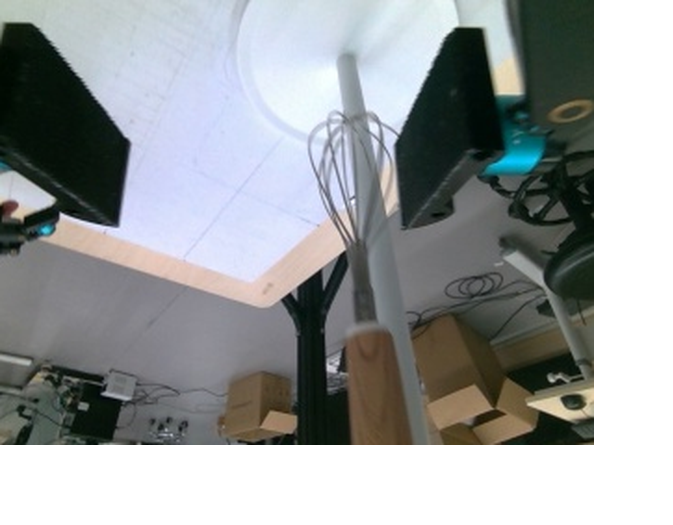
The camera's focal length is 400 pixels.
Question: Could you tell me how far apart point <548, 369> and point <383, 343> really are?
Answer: 103.7 inches

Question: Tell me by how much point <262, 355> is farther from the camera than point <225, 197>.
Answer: 83.9 inches

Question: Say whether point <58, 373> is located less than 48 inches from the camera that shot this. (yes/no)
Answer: no

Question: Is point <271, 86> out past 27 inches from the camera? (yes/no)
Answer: no

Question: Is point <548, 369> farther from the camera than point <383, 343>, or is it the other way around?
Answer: point <548, 369>

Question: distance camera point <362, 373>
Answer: 6.7 inches

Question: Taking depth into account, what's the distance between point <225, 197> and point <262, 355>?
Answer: 91.4 inches

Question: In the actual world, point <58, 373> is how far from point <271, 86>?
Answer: 124.6 inches

